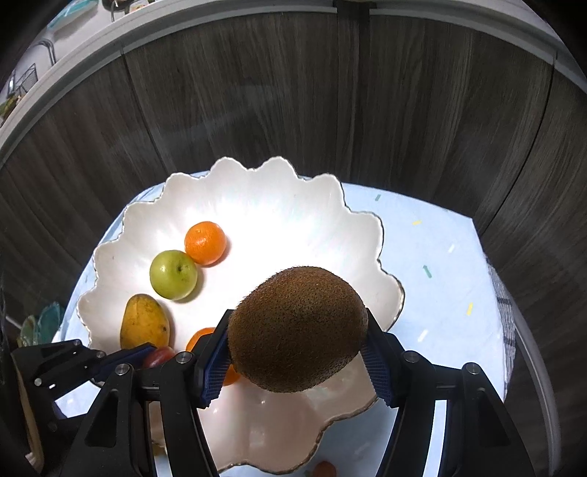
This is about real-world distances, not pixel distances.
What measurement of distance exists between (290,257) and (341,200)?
0.246ft

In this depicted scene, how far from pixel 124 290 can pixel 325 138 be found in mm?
499

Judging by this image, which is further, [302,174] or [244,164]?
[302,174]

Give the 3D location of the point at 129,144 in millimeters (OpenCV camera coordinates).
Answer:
(-322, -206, 310)

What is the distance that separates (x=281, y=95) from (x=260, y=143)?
0.371 ft

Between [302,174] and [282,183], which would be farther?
[302,174]

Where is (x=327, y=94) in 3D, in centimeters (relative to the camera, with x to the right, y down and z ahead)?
(6.6, -33.7, 39.4)

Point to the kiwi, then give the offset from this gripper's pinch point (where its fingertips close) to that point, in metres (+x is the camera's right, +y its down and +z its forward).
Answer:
[296, 328], offset (-0.001, -0.010, -0.055)

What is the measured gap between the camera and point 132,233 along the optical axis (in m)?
0.20

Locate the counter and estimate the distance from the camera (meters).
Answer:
(440, 265), 0.212 meters

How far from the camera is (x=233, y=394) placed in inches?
5.98

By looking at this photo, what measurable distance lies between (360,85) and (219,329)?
52.1 centimetres

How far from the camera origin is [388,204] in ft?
0.89

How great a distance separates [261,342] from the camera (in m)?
0.08

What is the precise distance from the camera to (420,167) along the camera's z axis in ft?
1.11

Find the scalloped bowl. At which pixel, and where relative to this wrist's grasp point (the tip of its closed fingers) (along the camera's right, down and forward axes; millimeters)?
(367,227), offset (54, -56, 43)

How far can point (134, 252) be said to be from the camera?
20.5 centimetres

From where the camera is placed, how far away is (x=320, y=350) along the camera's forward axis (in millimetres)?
74

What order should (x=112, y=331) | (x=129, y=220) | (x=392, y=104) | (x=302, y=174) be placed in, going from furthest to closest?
(x=302, y=174), (x=392, y=104), (x=129, y=220), (x=112, y=331)

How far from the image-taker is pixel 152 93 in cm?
26.1
